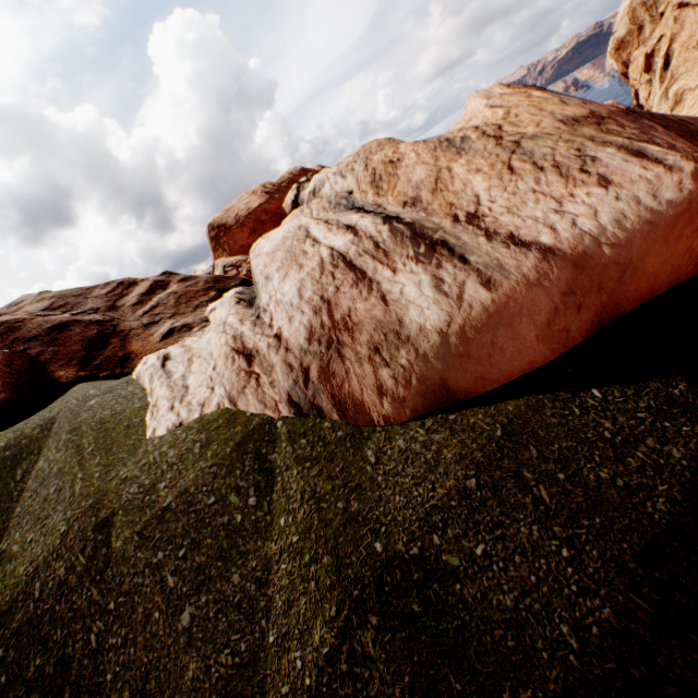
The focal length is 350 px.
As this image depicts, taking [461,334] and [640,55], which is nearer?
[461,334]

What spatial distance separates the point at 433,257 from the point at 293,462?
2611 mm

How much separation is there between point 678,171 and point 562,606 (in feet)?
13.3

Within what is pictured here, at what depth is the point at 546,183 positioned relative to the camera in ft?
12.8

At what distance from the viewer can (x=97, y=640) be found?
9.86 ft

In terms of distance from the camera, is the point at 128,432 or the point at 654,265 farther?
the point at 128,432

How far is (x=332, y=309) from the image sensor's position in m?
3.89

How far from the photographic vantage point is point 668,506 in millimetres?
2566

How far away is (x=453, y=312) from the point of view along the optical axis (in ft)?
11.4

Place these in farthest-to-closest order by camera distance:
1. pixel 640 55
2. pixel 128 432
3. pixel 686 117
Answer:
pixel 640 55
pixel 686 117
pixel 128 432

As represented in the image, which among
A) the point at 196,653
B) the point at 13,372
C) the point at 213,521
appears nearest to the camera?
the point at 196,653

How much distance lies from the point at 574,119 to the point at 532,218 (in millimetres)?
2092

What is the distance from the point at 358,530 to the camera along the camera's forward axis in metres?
2.79

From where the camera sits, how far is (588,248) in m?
3.42

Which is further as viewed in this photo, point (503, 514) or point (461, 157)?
point (461, 157)

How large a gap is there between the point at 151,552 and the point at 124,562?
0.94ft

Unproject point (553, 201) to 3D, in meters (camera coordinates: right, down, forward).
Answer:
(2.20, -1.59, 3.76)

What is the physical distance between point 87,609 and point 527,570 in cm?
374

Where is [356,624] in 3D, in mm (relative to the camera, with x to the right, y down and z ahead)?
(49, 1922, 2436)

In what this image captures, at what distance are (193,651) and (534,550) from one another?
8.84 ft

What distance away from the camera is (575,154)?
3959 mm

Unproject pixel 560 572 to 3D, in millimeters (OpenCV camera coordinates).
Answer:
(1480, 1564, 2447)

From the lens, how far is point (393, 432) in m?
3.29
